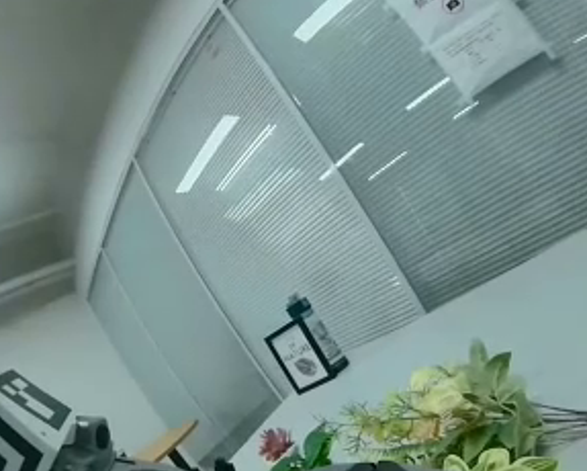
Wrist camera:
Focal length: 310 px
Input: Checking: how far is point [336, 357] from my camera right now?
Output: 84.2 cm, roughly.
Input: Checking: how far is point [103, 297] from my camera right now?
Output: 317.2 cm, roughly.
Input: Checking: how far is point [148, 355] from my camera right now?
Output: 281.5 cm, roughly.
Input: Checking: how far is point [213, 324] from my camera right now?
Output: 200.0 cm, roughly.
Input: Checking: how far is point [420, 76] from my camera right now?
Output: 99.8 cm, roughly.
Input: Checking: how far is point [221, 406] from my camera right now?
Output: 223.8 cm, roughly.
